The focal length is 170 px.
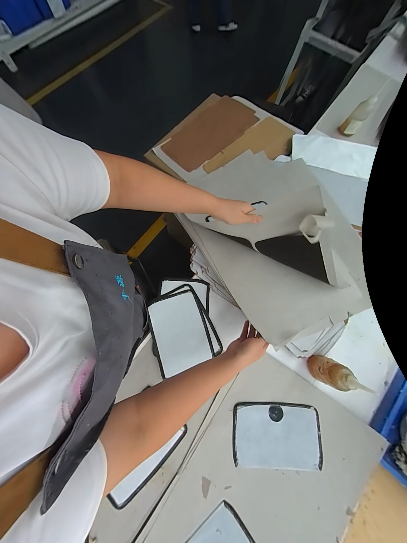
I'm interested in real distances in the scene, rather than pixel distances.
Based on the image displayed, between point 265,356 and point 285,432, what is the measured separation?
0.586 feet

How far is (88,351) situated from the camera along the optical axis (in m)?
0.178

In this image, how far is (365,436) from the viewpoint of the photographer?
16.71 inches

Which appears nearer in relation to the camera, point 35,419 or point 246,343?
point 35,419

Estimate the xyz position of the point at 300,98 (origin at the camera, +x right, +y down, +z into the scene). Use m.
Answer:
(0.741, -1.319, 1.307)

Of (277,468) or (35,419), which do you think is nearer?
(35,419)

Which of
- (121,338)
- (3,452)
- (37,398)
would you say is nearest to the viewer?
(3,452)

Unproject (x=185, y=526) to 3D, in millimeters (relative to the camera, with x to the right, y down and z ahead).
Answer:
(-41, 580, 390)

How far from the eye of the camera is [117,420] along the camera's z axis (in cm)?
26.0

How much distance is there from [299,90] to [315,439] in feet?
7.310

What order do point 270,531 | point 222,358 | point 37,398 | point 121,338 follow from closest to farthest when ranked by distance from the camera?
1. point 37,398
2. point 121,338
3. point 222,358
4. point 270,531

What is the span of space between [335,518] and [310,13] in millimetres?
2103

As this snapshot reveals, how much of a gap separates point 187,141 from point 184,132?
0.045m

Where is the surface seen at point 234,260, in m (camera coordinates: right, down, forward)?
(0.090, -0.032, 0.497)

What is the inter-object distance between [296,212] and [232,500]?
67.2 cm

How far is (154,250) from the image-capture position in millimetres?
1299

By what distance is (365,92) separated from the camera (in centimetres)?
74.5

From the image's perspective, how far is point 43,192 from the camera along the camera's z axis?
16.2 centimetres

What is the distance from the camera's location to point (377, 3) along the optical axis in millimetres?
819

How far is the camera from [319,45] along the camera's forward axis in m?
0.942

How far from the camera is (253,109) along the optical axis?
71.3cm

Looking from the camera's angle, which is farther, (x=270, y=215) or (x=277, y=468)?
(x=277, y=468)

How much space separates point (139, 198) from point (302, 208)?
0.313m
